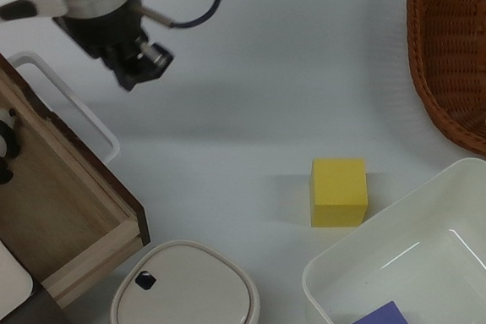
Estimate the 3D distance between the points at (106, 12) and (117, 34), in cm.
4.4
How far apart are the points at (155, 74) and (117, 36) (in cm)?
6.0
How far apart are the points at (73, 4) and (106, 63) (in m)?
0.162
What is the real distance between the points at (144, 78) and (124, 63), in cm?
2.5
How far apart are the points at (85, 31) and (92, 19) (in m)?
0.019
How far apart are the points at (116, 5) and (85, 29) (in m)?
0.044
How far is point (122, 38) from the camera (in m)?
0.669
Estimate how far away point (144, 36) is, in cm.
69.2
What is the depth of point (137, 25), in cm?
67.5
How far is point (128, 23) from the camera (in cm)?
65.9
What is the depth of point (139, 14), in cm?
67.2
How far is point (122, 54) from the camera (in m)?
0.713
